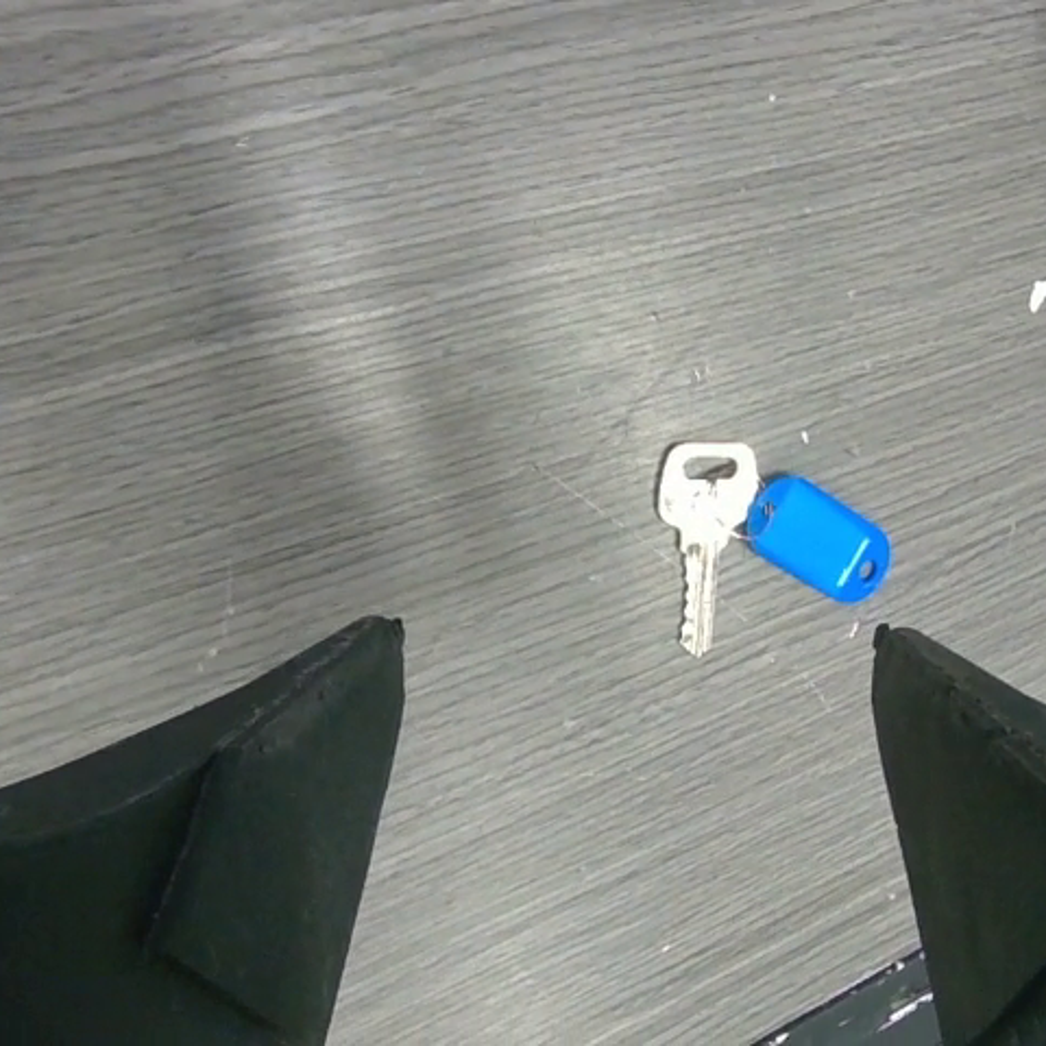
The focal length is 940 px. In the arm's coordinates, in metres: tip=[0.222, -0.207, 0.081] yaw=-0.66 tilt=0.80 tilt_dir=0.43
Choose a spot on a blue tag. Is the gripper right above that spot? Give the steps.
Blue tag: at (816, 539)
Spot straight below the gripper: (510, 559)
Error right in the image: about 0.076 m
Error up in the image: about 0.000 m
Image right, in the arm's axes = (cos(yaw), sin(yaw)) = (cos(-0.66), sin(-0.66)) = (0.790, -0.613)
Image up, in the arm's axes = (-sin(yaw), cos(yaw)) = (0.613, 0.790)
Move = error right * image right + error up * image up = 0.076 * (0.790, -0.613) + 0.000 * (0.613, 0.790) = (0.060, -0.047) m
Target = tip + move = (0.222, -0.207) + (0.060, -0.047) = (0.282, -0.254) m
Distance to move = sqrt(0.060^2 + (-0.047)^2) = 0.076 m
Lined up (within 0.02 m)? 0.076 >= 0.02, so no
